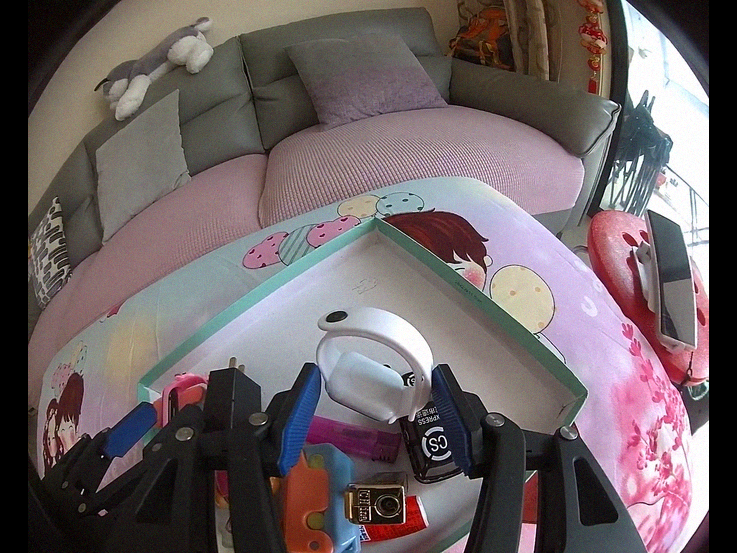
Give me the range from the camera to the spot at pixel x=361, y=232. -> 23.8 cm
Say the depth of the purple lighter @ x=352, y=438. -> 14.5 cm
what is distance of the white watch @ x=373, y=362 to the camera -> 13.7 cm
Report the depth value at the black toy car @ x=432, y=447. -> 12.0 cm
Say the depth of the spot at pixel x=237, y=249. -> 30.3 cm
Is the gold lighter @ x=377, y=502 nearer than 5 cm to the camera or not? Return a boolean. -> False
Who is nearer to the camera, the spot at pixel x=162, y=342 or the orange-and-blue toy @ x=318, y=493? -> The orange-and-blue toy @ x=318, y=493
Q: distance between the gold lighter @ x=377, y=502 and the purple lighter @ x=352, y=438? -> 8.0 cm
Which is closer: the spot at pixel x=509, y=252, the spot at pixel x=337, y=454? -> The spot at pixel x=337, y=454
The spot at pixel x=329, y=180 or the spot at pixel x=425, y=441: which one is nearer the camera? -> The spot at pixel x=425, y=441
